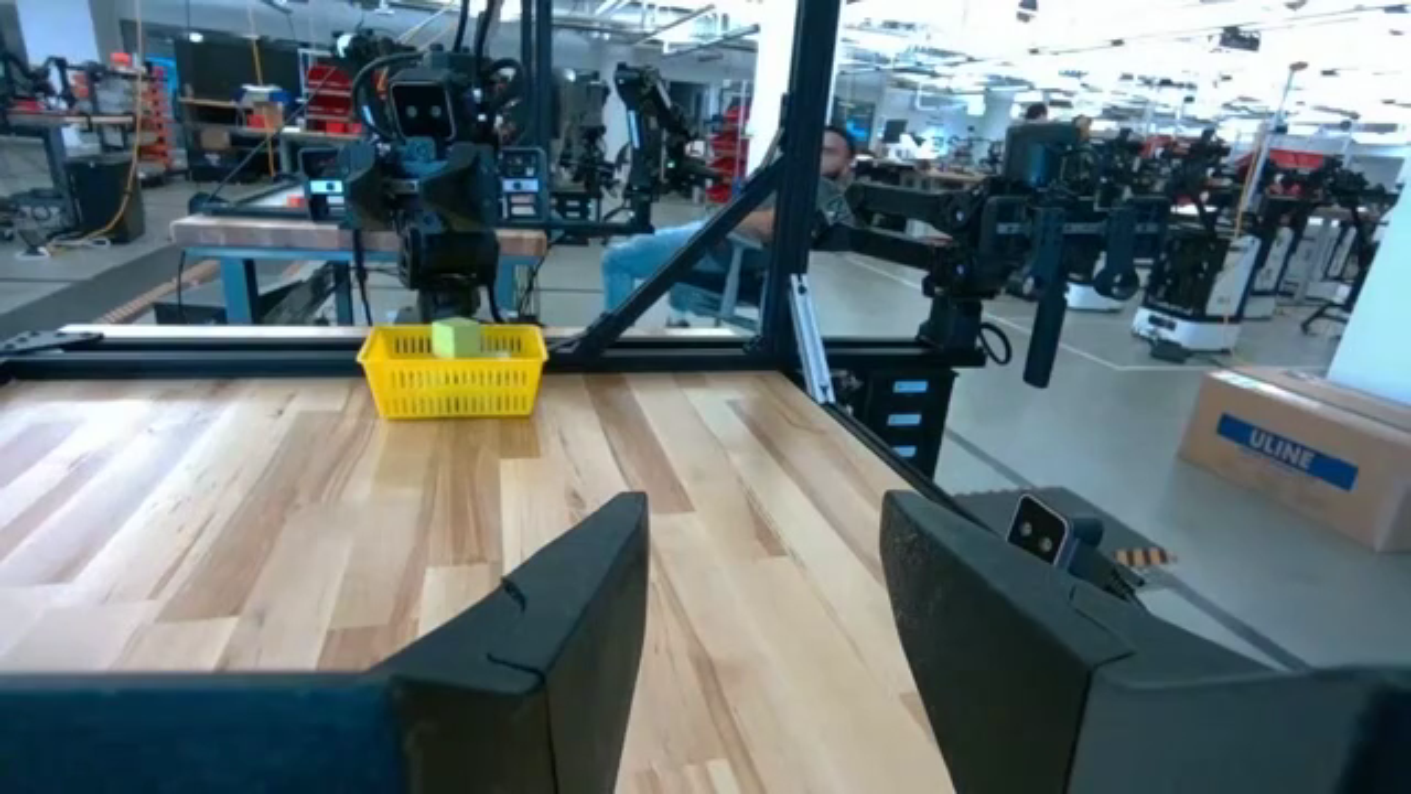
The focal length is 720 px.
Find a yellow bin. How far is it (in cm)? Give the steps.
Position in the image: (428, 387)
Endpoints: (367, 373), (541, 370)
Apparent size = sqrt((541 - 367)^2 + (373 - 370)^2) = 174 px
Real size ≈ 14.1 cm
Distance from the camera = focal length * real size / apparent size = 720 * 14.1 / 174 = 58.3 cm
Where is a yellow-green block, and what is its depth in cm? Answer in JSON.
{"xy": [453, 331], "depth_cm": 62.0}
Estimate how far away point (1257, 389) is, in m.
2.949
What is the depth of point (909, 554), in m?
0.095
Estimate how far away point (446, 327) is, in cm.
62.2
